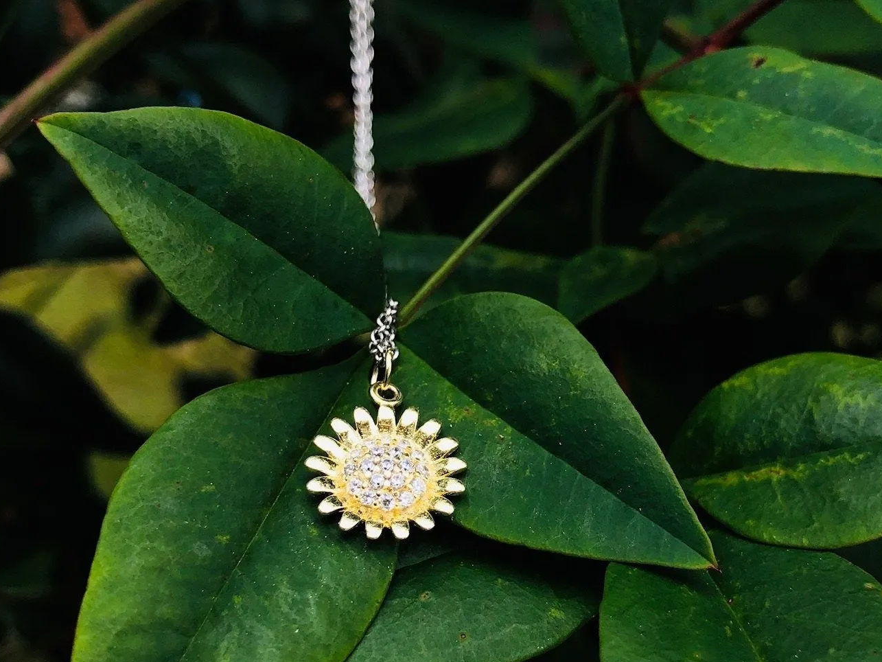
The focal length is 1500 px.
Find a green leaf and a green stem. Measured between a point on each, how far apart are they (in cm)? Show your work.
Green leaf: at (232, 220), depth ~ 12.5 cm
Green stem: at (508, 209), depth ~ 13.9 cm
Difference in the image plane ~ 2.3 cm
Depth difference = 13.9 - 12.5 = 1.4 cm
Total distance = sqrt(difference in the image plane**2 + depth difference**2) = sqrt(2.3**2 + 1.4**2) = 2.7 cm
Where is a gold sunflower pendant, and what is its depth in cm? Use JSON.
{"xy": [386, 467], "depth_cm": 12.7}
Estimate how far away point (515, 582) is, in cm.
12.3
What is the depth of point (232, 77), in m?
0.20
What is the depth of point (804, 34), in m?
0.18
